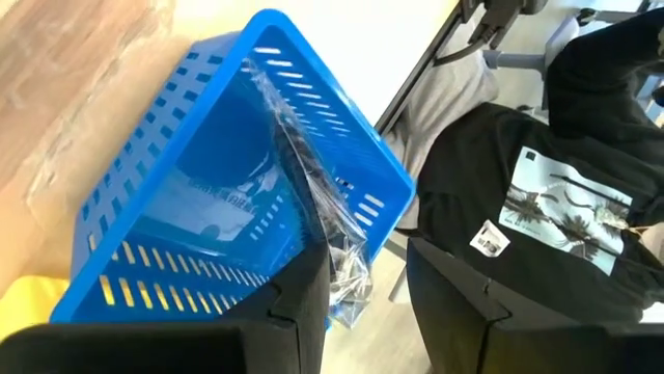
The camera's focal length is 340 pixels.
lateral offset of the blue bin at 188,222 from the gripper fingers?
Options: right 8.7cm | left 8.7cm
left 8.7cm
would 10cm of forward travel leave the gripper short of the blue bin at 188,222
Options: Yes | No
No
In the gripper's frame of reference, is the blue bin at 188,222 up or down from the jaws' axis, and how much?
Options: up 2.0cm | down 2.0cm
down 2.0cm
